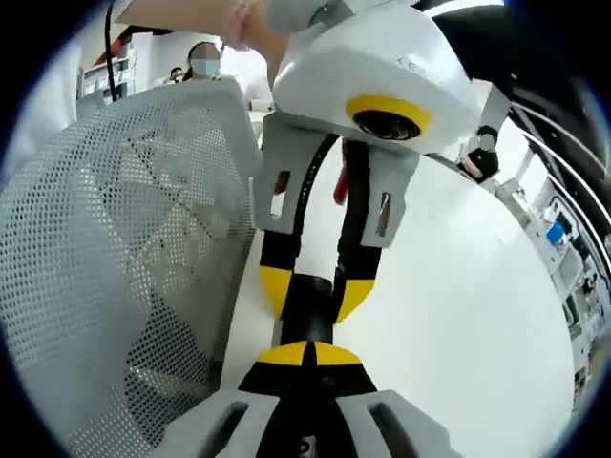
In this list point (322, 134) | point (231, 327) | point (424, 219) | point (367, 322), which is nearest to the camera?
point (322, 134)

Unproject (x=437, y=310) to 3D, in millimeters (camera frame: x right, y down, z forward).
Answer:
(145, 72, 180)

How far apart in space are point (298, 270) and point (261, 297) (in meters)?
0.043

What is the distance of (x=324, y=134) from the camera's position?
9.1cm

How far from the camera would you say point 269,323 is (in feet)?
0.477

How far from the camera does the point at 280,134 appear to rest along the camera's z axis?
91 millimetres

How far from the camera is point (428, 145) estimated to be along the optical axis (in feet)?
0.212

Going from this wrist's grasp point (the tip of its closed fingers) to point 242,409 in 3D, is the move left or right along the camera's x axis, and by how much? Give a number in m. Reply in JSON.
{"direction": "left", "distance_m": 0.032}

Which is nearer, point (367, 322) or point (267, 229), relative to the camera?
point (267, 229)

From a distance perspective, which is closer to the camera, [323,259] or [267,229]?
[267,229]

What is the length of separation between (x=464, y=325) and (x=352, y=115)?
24.9cm

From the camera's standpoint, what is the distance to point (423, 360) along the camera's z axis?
140 mm

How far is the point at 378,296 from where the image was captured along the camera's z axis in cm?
18.1

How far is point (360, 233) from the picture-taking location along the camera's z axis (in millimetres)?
118

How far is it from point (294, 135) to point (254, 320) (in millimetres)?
130

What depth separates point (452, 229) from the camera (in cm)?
30.6

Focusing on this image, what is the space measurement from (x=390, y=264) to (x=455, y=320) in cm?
10.8

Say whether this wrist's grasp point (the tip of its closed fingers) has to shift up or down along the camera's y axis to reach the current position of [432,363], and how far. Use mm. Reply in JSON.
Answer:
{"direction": "down", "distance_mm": 56}

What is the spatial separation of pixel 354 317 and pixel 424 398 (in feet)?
0.346

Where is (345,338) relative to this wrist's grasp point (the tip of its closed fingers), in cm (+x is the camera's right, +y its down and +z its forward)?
(2.0, 1.9, 2.1)

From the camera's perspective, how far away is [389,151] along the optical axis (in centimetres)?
9.5

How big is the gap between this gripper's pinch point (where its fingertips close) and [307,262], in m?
0.076

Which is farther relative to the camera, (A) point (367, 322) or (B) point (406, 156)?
(A) point (367, 322)

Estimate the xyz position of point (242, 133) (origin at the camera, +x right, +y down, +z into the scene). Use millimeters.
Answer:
(-77, -136, 208)

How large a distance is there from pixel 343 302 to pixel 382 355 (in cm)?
6.4

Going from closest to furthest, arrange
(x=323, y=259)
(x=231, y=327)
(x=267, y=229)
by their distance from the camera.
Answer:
(x=267, y=229) → (x=231, y=327) → (x=323, y=259)

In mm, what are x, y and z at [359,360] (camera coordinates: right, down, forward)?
(25, 53, 80)
